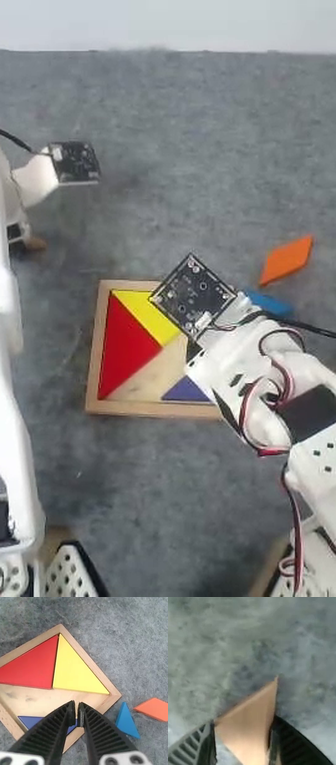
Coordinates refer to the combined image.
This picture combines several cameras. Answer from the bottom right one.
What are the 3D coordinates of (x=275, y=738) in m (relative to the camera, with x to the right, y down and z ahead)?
(0.009, 0.022, 0.112)

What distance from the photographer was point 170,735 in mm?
130

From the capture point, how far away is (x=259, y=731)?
0.116 meters

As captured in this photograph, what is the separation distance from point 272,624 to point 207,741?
1.93 inches

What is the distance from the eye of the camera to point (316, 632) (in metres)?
0.105

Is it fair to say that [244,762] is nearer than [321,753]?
No

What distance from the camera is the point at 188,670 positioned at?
0.117 m

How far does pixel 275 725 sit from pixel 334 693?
26 millimetres

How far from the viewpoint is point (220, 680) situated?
0.117 m

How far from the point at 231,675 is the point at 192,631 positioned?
2.2cm

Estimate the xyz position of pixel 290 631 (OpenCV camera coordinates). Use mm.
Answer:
(14, -18, 106)

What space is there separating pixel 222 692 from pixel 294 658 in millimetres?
32

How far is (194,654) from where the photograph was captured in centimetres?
11.4

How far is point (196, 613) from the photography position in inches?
4.24

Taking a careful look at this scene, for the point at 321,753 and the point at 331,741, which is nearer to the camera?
the point at 321,753

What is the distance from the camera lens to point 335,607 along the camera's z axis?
10.1 centimetres
